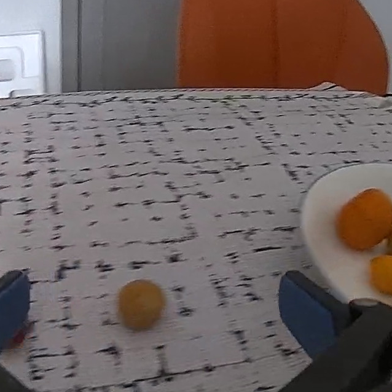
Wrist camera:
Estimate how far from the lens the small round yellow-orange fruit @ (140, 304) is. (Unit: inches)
9.0in
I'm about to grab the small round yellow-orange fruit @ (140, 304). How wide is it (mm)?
25mm
